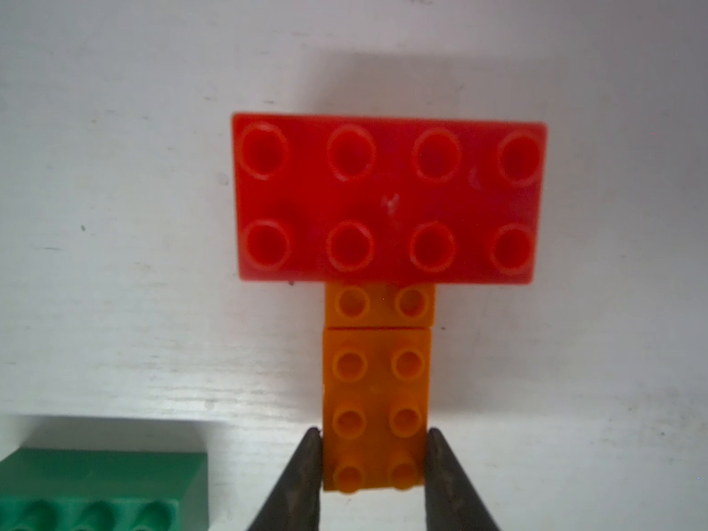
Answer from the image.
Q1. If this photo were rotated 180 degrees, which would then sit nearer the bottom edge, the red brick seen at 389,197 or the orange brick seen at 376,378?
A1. the red brick

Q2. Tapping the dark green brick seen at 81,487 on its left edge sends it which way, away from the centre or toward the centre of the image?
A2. toward the centre

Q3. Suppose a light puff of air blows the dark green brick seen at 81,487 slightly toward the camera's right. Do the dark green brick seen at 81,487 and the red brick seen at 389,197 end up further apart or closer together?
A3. closer together

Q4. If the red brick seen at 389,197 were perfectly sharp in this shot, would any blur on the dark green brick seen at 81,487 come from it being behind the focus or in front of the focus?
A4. behind the focus

